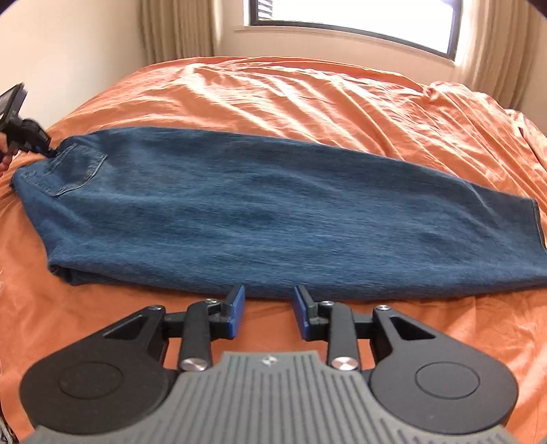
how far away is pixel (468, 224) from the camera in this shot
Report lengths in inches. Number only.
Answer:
9.7
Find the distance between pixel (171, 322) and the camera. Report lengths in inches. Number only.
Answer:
3.2
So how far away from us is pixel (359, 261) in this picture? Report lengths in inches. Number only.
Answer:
8.5
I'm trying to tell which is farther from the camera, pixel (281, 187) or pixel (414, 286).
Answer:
pixel (281, 187)
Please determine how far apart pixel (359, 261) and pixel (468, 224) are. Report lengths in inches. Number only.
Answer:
6.8
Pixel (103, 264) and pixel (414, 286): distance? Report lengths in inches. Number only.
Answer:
10.5
